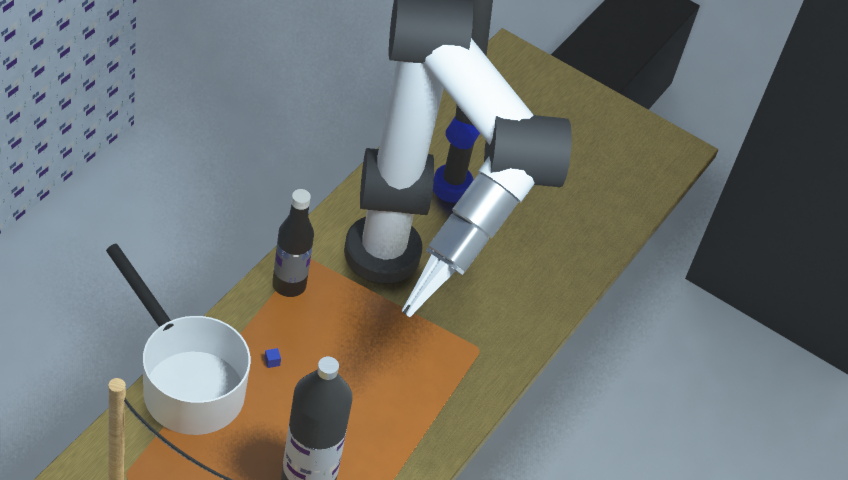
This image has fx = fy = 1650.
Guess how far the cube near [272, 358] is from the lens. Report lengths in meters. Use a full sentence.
In this image, the depth of the cube near [272, 358] is roughly 2.74 m.
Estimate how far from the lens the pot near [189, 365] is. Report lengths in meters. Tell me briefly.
The depth of the pot near [189, 365] is 2.73 m.
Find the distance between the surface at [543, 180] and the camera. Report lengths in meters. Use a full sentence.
Looking through the camera, the surface at [543, 180] is about 2.46 m away.
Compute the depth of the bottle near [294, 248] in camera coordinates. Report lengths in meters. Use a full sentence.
The distance between the camera and the bottle near [294, 248] comes out to 2.75 m.
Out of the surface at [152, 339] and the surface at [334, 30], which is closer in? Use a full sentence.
Looking at the surface at [152, 339] and the surface at [334, 30], what sits nearer the lens is the surface at [152, 339].
